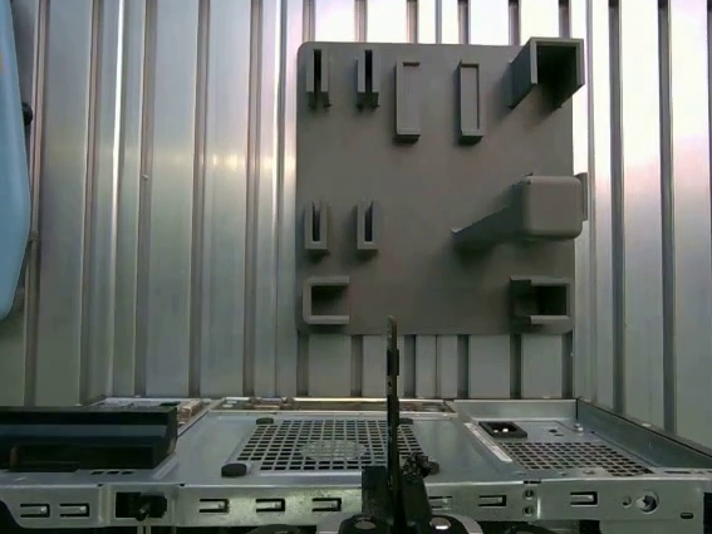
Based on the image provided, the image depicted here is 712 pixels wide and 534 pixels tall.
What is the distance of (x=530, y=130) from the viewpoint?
0.37m

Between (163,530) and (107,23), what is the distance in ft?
1.17

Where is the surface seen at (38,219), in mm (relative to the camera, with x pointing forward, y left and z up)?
(364, 232, 35)

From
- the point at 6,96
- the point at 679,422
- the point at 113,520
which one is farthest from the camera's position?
the point at 679,422

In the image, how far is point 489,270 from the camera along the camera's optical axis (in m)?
0.37

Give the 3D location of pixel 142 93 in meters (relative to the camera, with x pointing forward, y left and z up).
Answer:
(0.372, 0.158, 0.129)

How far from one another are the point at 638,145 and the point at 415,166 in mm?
176

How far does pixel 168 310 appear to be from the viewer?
1.188 feet

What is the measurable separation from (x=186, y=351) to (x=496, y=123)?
28.3 cm

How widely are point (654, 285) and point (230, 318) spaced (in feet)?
1.05

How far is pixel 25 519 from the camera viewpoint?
18.8 cm

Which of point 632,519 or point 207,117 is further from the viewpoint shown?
point 207,117

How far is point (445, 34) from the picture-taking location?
0.38m

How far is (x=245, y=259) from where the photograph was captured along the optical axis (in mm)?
366

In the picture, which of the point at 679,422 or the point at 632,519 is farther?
the point at 679,422

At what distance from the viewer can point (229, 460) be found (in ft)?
0.73

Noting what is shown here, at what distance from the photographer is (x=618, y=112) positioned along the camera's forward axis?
1.257 ft

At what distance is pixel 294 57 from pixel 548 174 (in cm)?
20.9

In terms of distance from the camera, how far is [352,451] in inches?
9.40

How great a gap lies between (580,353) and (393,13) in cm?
29.4

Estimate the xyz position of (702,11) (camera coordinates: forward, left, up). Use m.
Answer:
(0.391, -0.272, 0.200)

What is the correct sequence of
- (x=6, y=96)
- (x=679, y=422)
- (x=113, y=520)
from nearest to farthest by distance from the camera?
1. (x=113, y=520)
2. (x=6, y=96)
3. (x=679, y=422)
